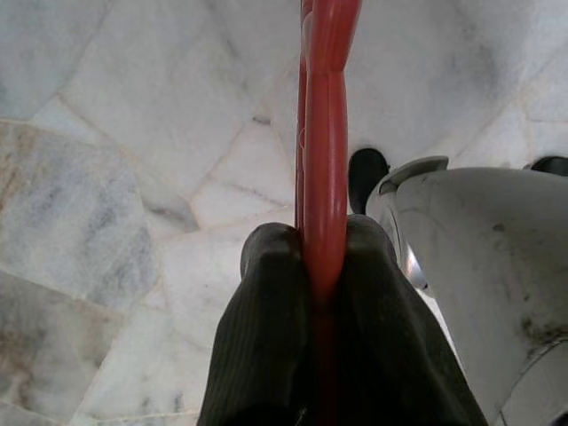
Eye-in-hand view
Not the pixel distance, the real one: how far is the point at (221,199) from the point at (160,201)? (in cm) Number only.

11.9

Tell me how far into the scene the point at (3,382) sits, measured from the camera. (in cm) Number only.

79.8

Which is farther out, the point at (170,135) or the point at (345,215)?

point at (170,135)

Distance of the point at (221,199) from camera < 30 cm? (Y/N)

N.

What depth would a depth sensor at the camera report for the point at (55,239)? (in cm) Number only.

71.2

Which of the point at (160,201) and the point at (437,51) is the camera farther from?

point at (160,201)

